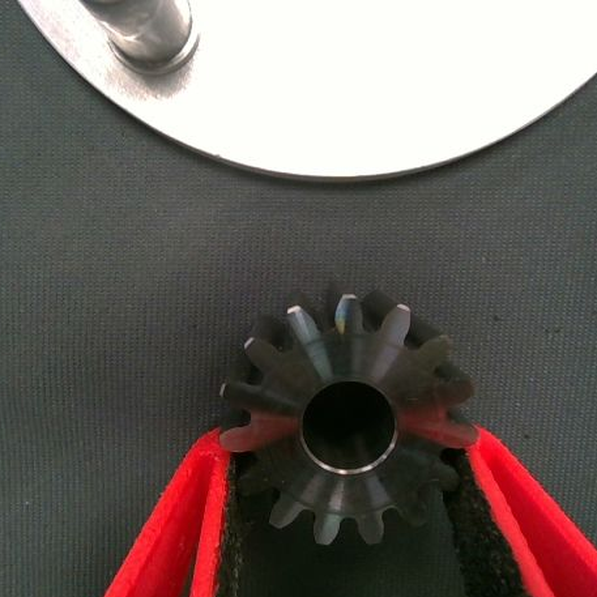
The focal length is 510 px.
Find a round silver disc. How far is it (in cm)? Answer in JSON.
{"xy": [302, 88], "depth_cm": 9.8}
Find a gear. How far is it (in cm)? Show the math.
Location: (335, 436)
Edges: (224, 425), (454, 413)
Size in pixels = √((454 - 224)² + (425 - 413)²) = 230 px
Physical size ≈ 3.7 cm
Distance from the camera = focal length × physical size / size in pixels = 510 × 3.7 / 230 = 8.2 cm
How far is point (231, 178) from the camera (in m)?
0.106
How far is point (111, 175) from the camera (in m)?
0.107
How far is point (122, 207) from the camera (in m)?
0.108
